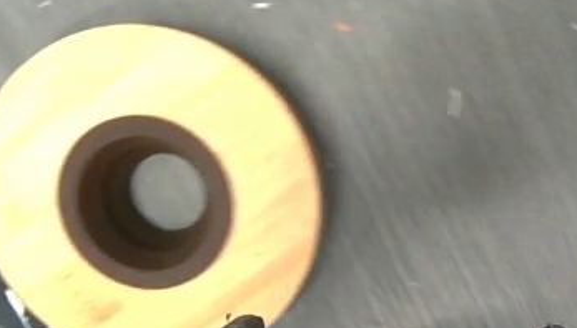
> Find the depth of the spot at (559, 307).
That's 26.3 cm.
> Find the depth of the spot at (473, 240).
That's 26.6 cm.
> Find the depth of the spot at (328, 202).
That's 27.5 cm.
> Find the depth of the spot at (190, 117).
That's 25.3 cm.
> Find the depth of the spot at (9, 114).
That's 26.4 cm.
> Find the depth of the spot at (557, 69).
That's 25.3 cm.
